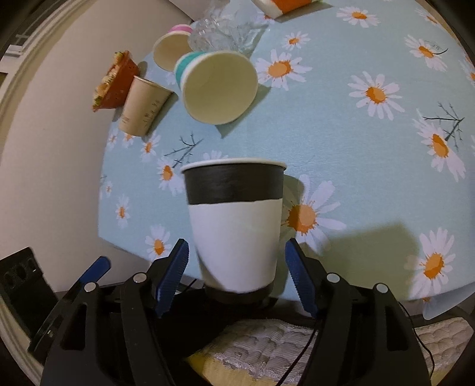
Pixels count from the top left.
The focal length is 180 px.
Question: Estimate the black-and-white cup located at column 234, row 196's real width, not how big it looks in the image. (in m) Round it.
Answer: 0.05m.

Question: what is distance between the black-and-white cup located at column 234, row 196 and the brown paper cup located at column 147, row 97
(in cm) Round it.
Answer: 22cm.

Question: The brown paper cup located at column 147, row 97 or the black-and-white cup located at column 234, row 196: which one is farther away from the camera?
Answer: The brown paper cup.

